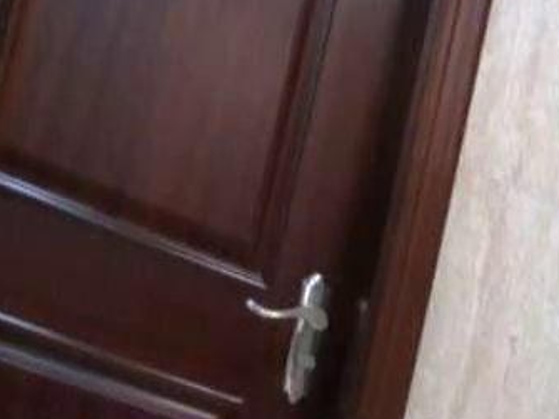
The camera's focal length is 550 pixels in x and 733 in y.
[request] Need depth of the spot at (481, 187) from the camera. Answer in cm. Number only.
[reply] 77.6
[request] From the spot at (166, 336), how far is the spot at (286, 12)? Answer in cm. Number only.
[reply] 40.2
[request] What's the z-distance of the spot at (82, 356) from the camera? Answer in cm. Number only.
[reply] 73.9
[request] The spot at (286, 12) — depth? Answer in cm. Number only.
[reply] 83.3
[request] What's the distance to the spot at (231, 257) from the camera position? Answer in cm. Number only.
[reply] 79.4
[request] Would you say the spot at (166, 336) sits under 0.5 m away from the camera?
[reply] no
